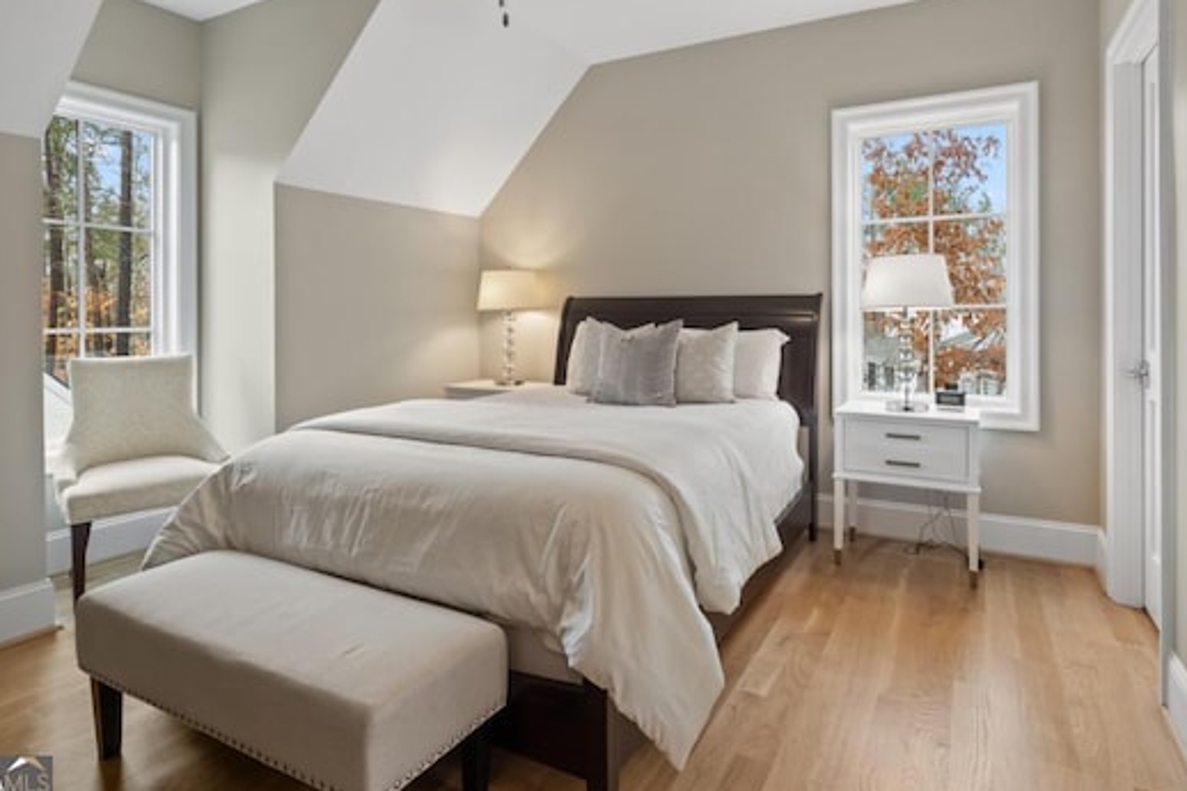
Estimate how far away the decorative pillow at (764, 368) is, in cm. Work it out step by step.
Edges: (760, 328), (760, 399)
Real size ≈ 36.3 cm
Size in the image = 399 − 328 = 71 px
Focal length ≈ 670 px
Depth = focal length × real size ÷ size in the image = 670 × 36.3 ÷ 71 = 342.5 cm
